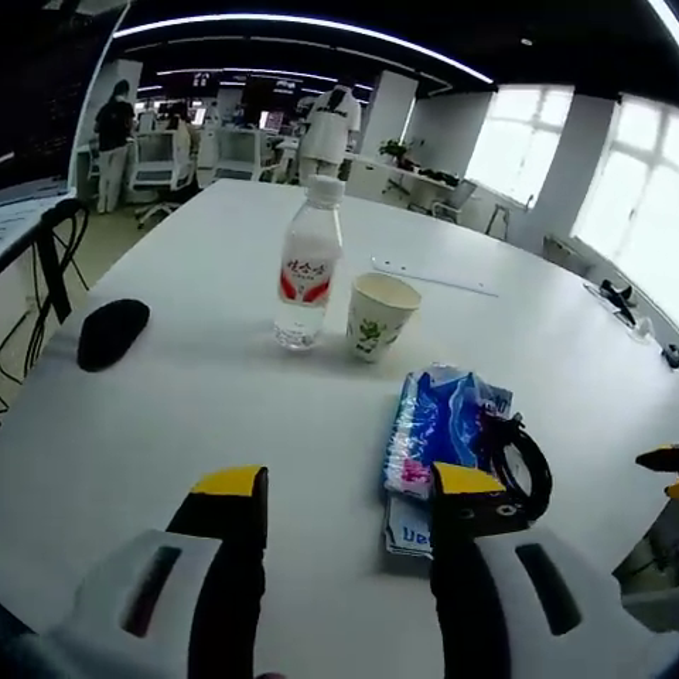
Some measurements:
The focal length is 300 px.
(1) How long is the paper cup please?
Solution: 90 mm
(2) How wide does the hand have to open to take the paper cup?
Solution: 58 mm
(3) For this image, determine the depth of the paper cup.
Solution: 296 mm
